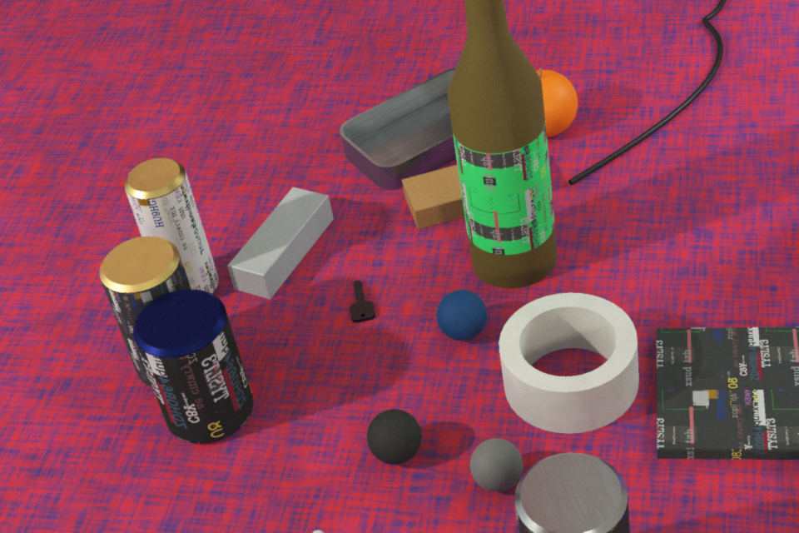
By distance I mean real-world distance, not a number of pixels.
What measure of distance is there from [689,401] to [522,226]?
8.04 inches

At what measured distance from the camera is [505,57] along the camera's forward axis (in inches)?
43.54

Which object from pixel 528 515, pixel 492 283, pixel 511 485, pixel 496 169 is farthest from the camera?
pixel 492 283

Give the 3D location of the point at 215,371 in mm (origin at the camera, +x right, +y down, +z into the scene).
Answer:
(-143, 82, 1112)

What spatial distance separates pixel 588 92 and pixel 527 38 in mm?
121

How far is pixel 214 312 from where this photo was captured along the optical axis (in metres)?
1.112

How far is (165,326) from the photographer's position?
1108 mm

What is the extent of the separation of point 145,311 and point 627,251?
0.424 meters

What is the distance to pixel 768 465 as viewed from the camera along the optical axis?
106.7 cm

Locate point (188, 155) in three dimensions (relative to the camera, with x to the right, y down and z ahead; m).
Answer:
(-0.214, -0.113, 1.452)

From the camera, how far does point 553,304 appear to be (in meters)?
1.154

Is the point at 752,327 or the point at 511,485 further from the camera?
the point at 752,327

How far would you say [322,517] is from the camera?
42.90 inches

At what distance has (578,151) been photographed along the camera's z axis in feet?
4.493

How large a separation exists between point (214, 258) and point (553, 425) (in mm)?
385

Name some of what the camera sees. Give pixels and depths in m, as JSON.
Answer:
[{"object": "ball", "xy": [394, 436], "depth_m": 1.089}, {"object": "tray", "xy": [403, 134], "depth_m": 1.422}]

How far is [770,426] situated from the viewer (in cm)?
108.0
